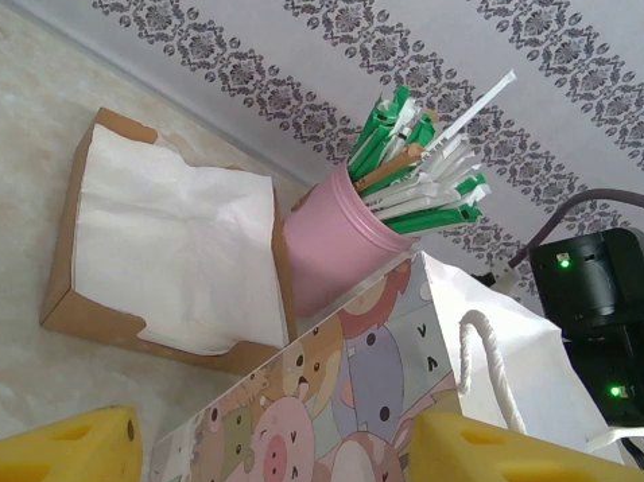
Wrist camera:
farther target (the surface at (353, 47), the surface at (518, 164)):
The surface at (518, 164).
the surface at (631, 74) distance from viewpoint:
69.8cm.
the surface at (209, 58) vs the surface at (227, 409) nearer:
The surface at (227, 409).
z offset the surface at (442, 100) from the surface at (54, 195):
26.0cm.
